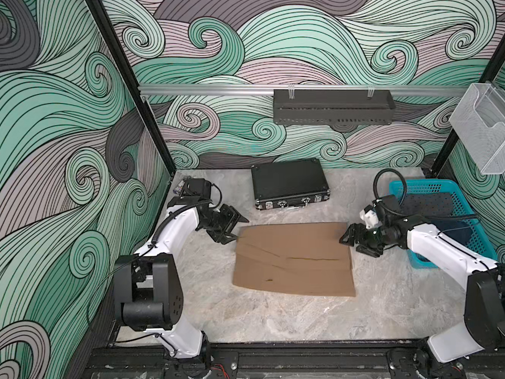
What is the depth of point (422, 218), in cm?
65.2
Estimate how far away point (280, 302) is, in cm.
86.9
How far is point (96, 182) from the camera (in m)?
0.81
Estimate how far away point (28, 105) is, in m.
0.60
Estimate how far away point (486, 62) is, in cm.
91.9
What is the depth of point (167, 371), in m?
0.74
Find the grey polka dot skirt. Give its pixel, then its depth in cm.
(433, 205), 103.0 cm
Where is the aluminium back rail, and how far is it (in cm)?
(145, 90), 96.7 cm
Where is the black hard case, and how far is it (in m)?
(285, 184), 1.090 m
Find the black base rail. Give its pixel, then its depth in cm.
(105, 360), 76.7 cm
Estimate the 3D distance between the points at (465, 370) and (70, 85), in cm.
127.7
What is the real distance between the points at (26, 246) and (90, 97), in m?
0.42
